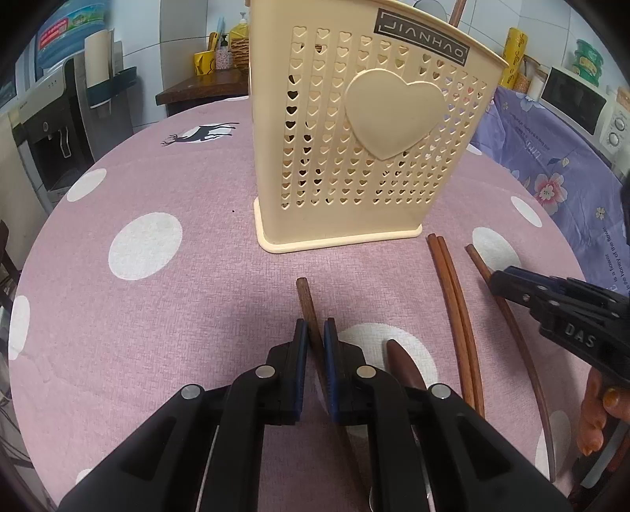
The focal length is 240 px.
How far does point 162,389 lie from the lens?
3.81 inches

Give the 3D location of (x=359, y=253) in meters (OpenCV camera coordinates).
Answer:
(0.030, -0.008, 0.168)

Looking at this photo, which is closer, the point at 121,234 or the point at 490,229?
the point at 121,234

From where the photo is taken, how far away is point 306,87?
7.8cm

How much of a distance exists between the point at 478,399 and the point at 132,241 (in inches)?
10.58

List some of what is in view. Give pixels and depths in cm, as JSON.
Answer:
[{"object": "wooden-handled spoon", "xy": [402, 362], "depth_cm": 11.3}, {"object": "cream perforated utensil holder", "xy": [366, 149], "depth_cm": 11.1}, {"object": "pink dotted table", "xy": [158, 299], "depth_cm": 12.8}, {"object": "brown chopstick", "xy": [305, 299], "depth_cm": 14.0}]

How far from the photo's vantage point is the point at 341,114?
0.301 ft

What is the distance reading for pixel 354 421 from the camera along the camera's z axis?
0.063 meters

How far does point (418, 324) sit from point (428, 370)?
3.0 centimetres

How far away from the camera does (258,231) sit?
0.538 feet

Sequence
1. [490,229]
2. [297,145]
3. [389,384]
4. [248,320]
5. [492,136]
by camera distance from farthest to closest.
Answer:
1. [492,136]
2. [490,229]
3. [248,320]
4. [297,145]
5. [389,384]

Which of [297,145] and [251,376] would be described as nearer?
[251,376]

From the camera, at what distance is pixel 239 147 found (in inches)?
9.70

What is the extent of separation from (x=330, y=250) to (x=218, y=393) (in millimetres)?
121

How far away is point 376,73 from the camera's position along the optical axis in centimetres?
7.5

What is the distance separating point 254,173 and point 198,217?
0.073 meters

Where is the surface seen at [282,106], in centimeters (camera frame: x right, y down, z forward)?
(-1.4, -6.5, 8.3)

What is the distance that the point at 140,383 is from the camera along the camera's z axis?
9.5 centimetres
